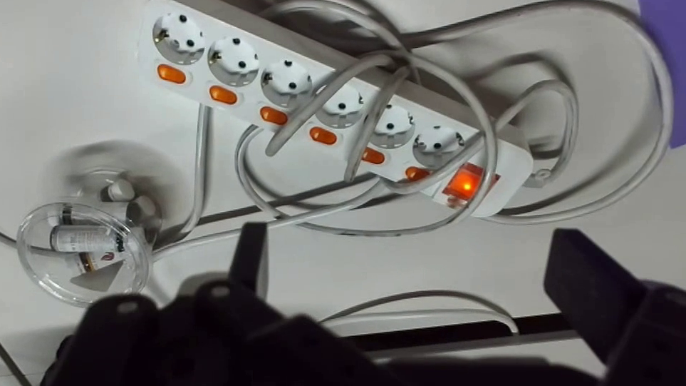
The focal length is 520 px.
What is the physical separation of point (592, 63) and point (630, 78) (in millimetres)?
35

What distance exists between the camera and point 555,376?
0.097 m

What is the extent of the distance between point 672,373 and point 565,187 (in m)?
0.434

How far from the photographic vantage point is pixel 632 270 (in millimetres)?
546

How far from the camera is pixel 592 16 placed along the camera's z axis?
0.412 metres

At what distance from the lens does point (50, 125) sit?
1.534ft

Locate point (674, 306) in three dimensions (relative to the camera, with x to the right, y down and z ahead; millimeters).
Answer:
(71, 24, 117)

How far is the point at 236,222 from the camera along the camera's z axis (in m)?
0.518

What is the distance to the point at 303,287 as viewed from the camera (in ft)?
1.849

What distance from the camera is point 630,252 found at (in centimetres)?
53.4

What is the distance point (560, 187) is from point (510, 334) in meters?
0.193

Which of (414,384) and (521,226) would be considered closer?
(414,384)

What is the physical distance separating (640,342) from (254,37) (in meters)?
0.324

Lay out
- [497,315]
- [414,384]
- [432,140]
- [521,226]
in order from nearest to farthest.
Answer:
1. [414,384]
2. [432,140]
3. [521,226]
4. [497,315]

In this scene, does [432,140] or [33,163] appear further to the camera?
[33,163]

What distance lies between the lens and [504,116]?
38.9 cm

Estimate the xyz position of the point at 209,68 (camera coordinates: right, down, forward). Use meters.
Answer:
(-0.100, -0.093, 0.385)

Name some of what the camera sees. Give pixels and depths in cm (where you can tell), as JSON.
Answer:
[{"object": "clear round container", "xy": [85, 254]}, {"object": "larger red-orange switch", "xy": [467, 183], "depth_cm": 42.3}]
